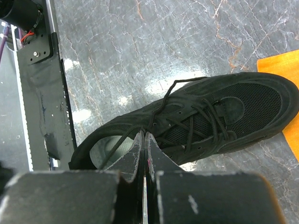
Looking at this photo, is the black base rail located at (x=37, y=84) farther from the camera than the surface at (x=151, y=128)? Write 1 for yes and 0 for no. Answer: 1
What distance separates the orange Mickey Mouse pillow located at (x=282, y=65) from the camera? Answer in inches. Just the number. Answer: 9.5
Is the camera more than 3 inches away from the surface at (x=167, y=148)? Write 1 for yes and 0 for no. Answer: 1
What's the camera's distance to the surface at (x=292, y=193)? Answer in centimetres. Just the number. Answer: 23.3
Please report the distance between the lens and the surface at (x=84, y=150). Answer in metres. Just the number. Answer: 0.215
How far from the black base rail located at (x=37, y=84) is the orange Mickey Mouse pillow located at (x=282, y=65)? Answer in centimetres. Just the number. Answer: 44.3
